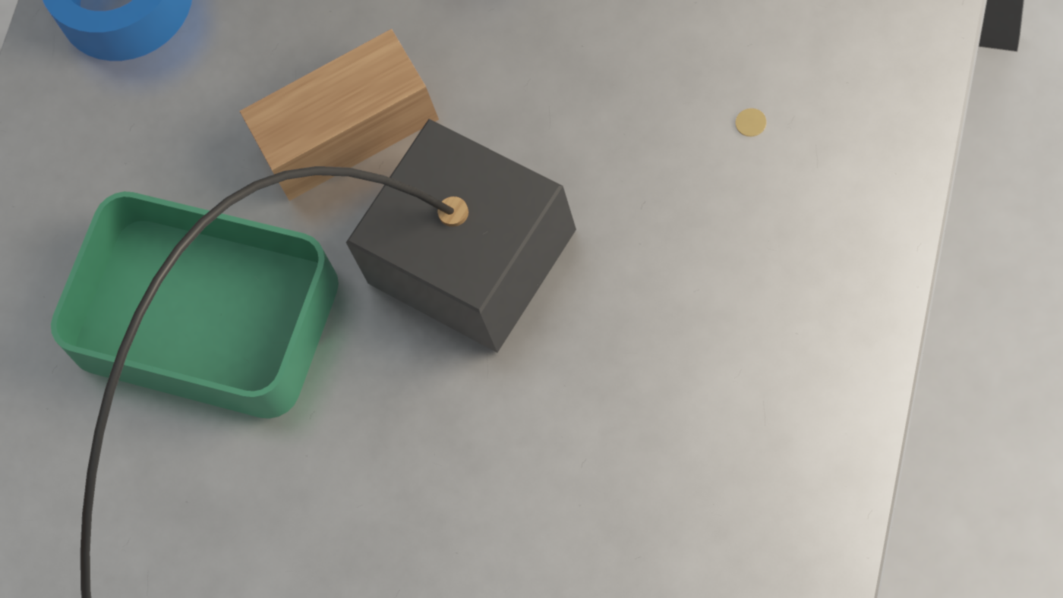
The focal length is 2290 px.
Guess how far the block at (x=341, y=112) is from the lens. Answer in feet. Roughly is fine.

6

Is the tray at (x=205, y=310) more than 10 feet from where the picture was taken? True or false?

False

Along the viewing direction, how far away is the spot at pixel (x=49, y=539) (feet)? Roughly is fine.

6

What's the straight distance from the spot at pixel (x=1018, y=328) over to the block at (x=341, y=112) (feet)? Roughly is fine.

3

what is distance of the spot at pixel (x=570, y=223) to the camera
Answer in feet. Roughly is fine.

6

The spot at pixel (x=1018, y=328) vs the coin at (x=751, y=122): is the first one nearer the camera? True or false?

False

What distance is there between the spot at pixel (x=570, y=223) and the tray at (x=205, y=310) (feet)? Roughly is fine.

1

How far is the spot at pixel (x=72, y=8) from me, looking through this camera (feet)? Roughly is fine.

6

